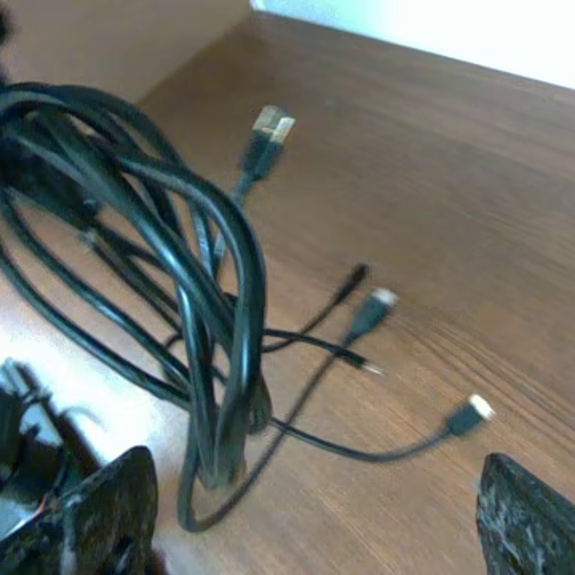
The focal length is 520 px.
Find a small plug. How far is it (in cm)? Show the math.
Pixel: (473, 414)
Edge pixels: (451, 434), (486, 401)
Apparent size = sqrt((486 - 451)^2 + (434 - 401)^2) = 48 px
Real size: about 4.4 cm
Depth = focal length * real size / apparent size = 520 * 4.4 / 48 = 47.7 cm
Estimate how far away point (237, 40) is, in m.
1.009
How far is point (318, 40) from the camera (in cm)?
92.4
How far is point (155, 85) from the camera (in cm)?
98.4
